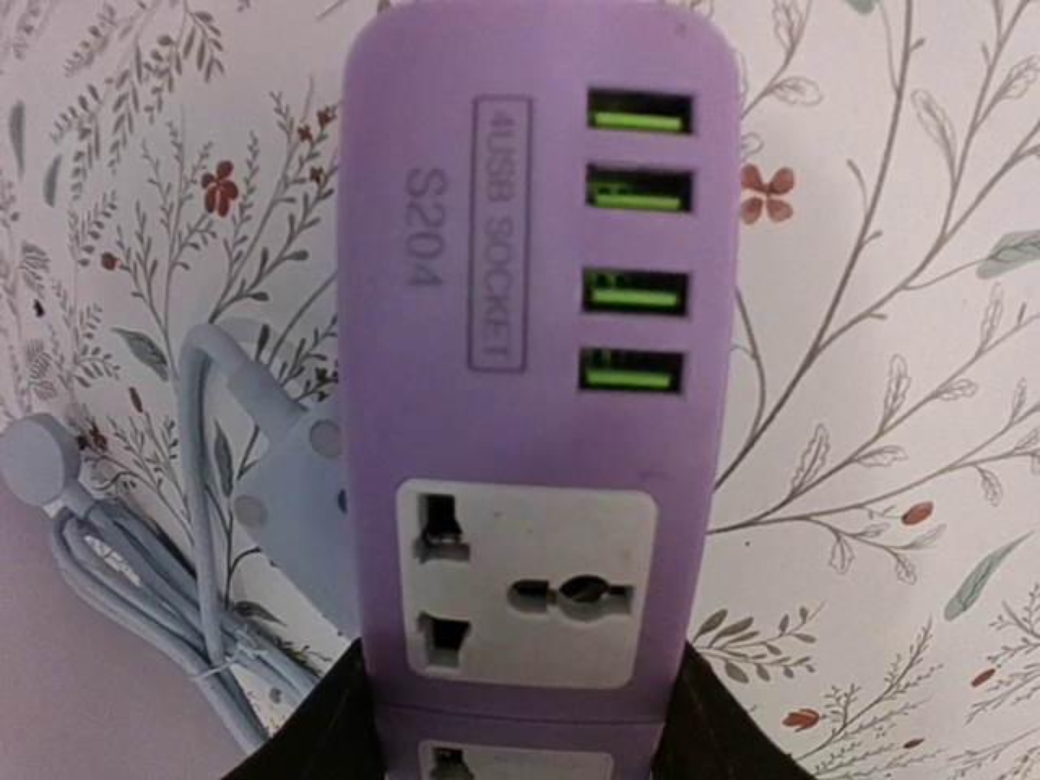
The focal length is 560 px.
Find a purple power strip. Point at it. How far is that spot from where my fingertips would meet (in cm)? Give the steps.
Where the fingertips would meet: pixel (516, 669), depth ~ 9.3 cm
Purple power strip: pixel (463, 340), depth ~ 6.5 cm
Ahead = object depth - fingertip depth = 6.5 - 9.3 = -2.8 cm
Right of the fingertips ~ -0.6 cm
Down from the fingertips ~ -5.8 cm
Straight-line distance = sqrt(ahead**2 + right**2 + down**2) = sqrt((-2.8)**2 + (-0.6)**2 + (-5.8)**2) = 6.5 cm
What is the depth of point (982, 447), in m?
0.092
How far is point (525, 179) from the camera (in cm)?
6.1
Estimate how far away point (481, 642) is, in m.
0.075
